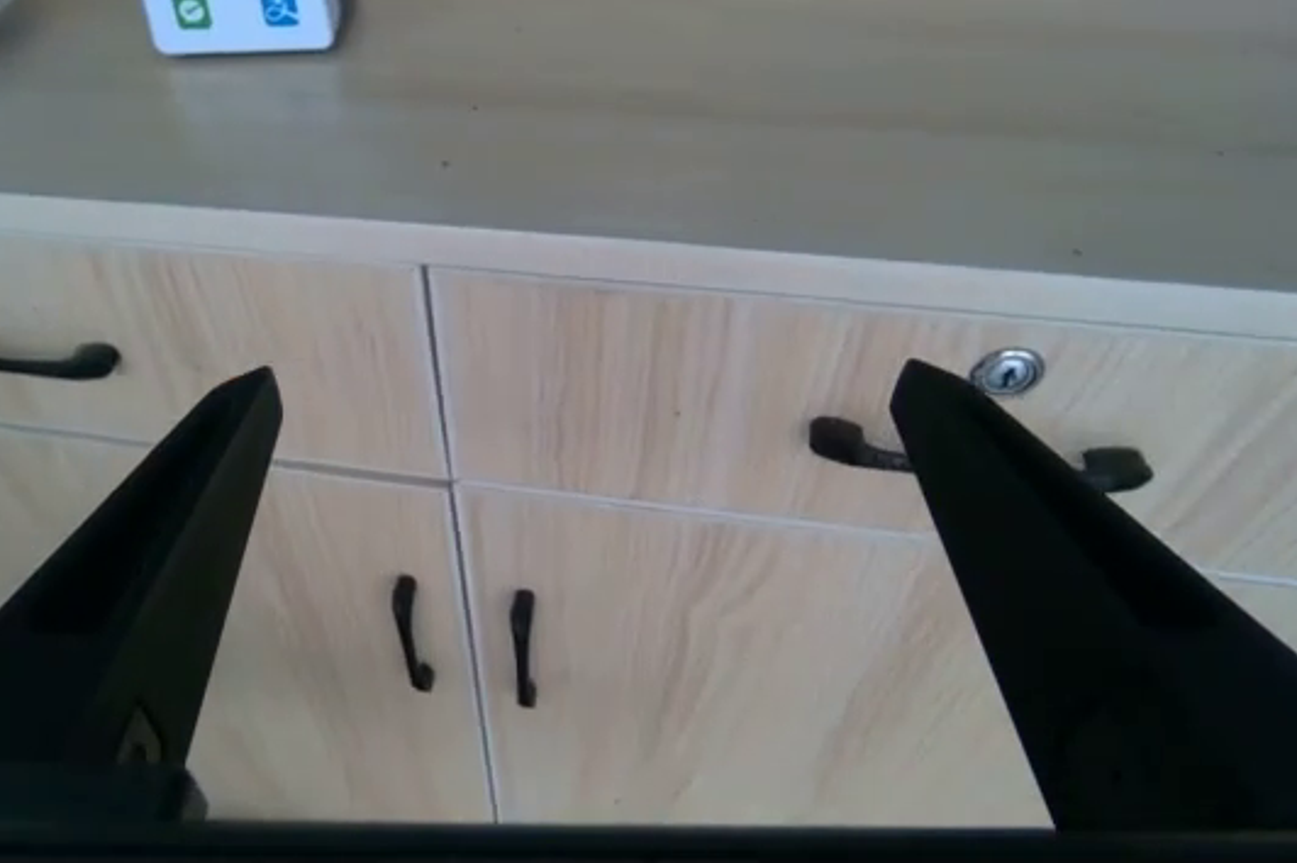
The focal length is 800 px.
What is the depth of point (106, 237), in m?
0.32
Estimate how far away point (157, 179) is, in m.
0.32
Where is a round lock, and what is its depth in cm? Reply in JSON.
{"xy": [1010, 371], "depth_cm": 29.5}
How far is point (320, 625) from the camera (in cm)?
51.5
